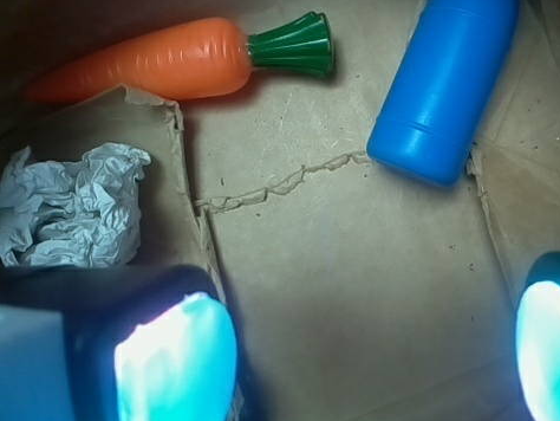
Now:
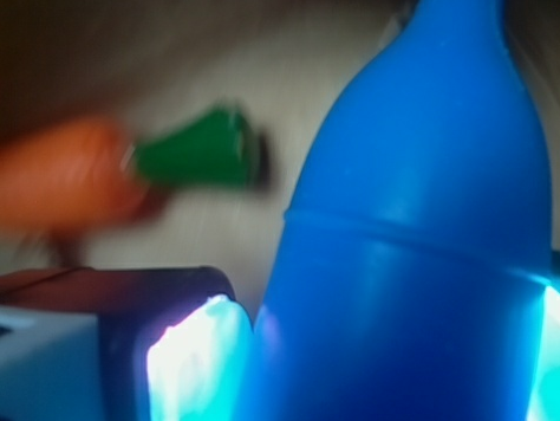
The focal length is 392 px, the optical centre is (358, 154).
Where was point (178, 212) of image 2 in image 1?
[270, 96]
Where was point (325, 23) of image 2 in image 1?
out of view
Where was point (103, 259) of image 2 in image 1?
[212, 126]
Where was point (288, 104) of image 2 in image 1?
[355, 26]
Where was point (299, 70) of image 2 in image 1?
[365, 2]
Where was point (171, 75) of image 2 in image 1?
out of view
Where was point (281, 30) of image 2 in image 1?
out of view
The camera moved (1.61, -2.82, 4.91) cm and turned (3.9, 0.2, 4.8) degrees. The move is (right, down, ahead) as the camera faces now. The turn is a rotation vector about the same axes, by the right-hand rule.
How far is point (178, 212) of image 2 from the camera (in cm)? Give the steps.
Same point in image 1: (270, 96)
Lens distortion: small
Without the rotation = (270, 96) rotated by (-3.9, -0.2, -4.8) degrees = (266, 131)
Parallax in x = 266 - 178 = 88 px
Pixels from centre = 266 - 358 = -92 px
Depth = (focal length * move right - pixels from centre * move ahead) / parallax = (392 * 1.61 - (-92) * 4.91) / 88 = (631.12 - (-451.72)) / 88 = 1082.84 / 88 = 12.3 cm
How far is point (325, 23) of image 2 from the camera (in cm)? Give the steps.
Same point in image 1: out of view, so can't triangulate
Depth by eye: about 12.3 cm
